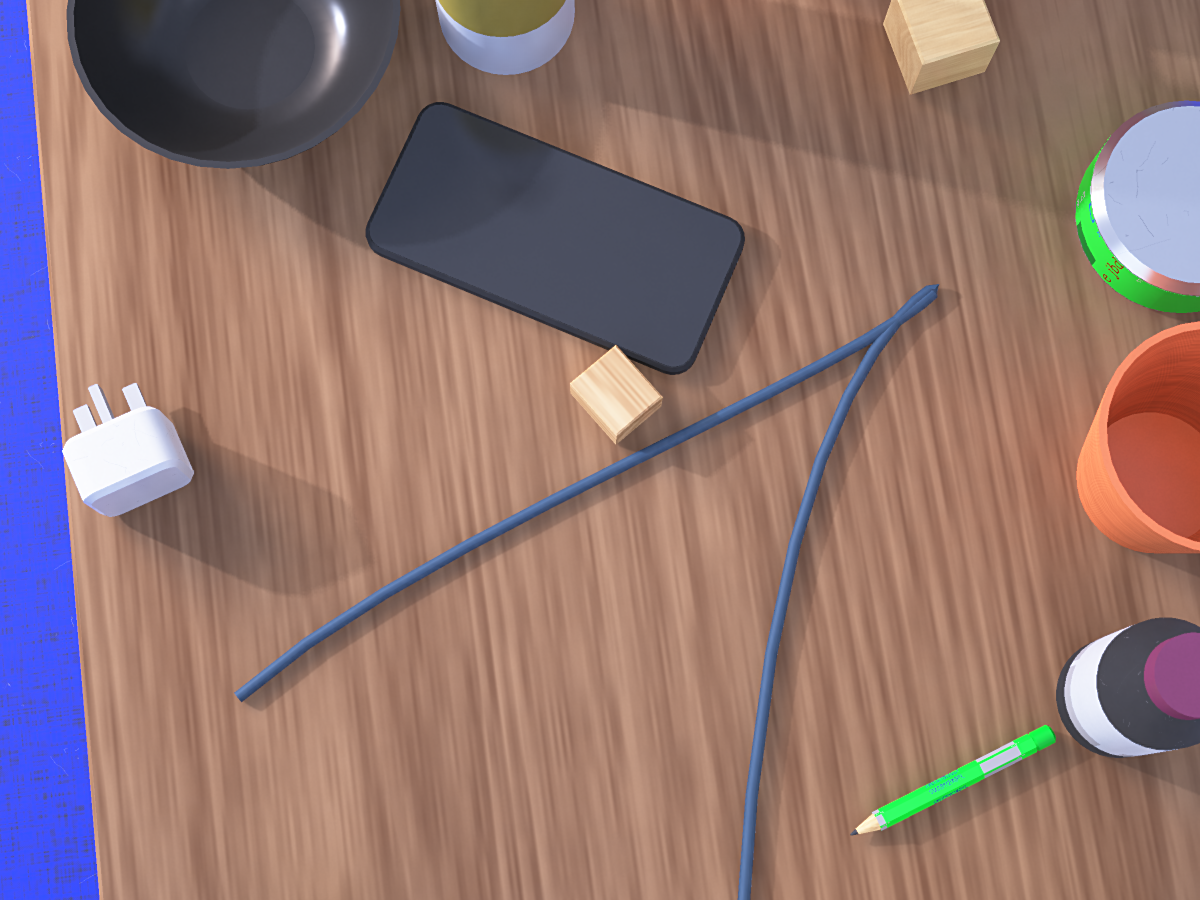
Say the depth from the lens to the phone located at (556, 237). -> Around 81 centimetres.
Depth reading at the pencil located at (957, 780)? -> Around 77 centimetres.
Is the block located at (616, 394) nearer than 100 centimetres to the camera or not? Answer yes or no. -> Yes.
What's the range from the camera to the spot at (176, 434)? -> Around 79 centimetres.
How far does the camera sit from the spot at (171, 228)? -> Around 82 centimetres.
